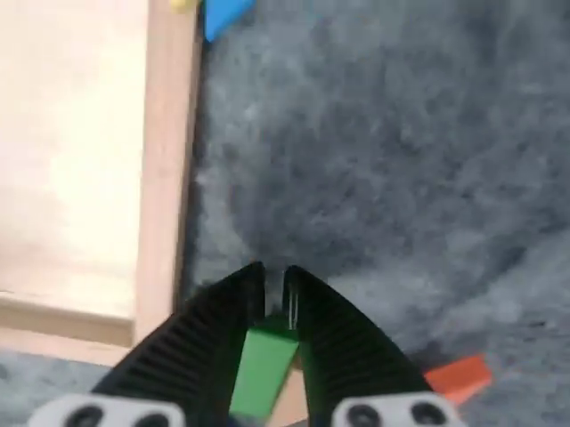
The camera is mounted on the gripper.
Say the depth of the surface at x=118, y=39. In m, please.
0.093 m
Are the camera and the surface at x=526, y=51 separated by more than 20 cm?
no
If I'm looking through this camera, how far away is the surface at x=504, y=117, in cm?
9.7 cm
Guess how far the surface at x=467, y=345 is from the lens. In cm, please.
13.0 cm
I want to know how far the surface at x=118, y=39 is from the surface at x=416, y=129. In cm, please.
7.4 cm
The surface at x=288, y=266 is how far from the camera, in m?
0.121 m
